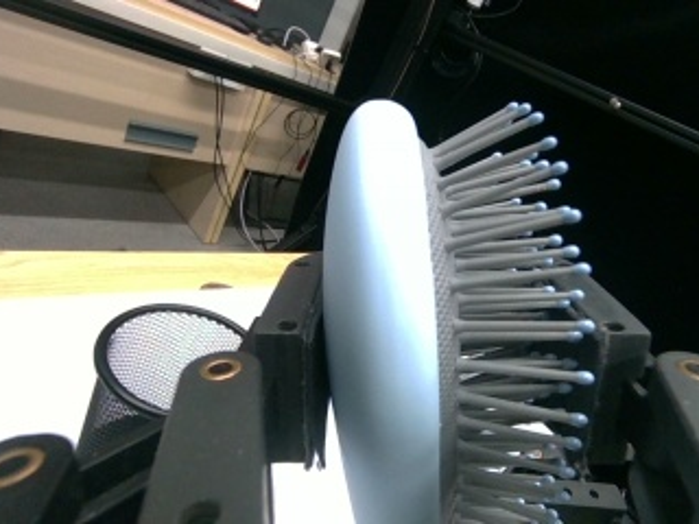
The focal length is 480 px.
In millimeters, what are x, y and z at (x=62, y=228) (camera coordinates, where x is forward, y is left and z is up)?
(1538, 898, 106)

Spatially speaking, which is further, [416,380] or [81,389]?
[81,389]

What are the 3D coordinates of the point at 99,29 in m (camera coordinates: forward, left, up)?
(0.937, 0.479, 0.448)

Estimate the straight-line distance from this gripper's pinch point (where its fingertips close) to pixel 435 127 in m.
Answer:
1.499

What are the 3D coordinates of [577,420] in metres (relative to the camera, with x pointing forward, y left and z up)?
(0.076, -0.038, -0.026)

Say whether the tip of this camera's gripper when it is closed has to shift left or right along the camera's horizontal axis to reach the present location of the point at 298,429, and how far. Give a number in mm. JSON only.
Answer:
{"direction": "left", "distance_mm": 26}

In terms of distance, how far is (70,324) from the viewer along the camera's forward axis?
376mm

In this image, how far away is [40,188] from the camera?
166.7 centimetres

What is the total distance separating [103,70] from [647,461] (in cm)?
148.8

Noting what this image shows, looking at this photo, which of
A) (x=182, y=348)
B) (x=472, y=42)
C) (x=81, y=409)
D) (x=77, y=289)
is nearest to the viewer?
(x=182, y=348)

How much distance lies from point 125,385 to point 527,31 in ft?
4.416

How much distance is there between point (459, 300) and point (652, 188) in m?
1.173

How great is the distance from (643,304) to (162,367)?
1.117m

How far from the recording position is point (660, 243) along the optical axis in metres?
1.027

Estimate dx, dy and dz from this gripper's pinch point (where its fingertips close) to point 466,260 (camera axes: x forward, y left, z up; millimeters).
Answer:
(-23, -6, 8)

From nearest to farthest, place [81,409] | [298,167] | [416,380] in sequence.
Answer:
1. [416,380]
2. [81,409]
3. [298,167]

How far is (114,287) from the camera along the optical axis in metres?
0.453

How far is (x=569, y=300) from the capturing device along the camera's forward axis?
8.4 centimetres

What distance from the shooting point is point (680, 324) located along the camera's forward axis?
1008 mm

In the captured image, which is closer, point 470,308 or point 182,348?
point 470,308

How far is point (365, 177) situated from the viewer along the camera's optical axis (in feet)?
0.263

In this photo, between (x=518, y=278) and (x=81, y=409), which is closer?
(x=518, y=278)

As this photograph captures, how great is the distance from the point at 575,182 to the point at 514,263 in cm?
122.5

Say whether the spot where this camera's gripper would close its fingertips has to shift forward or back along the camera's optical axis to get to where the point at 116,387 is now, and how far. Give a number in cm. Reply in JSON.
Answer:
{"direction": "forward", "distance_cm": 11.0}

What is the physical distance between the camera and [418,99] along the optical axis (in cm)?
150.1

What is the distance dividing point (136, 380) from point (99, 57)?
127.6 centimetres

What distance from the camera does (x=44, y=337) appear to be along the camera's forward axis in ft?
1.167
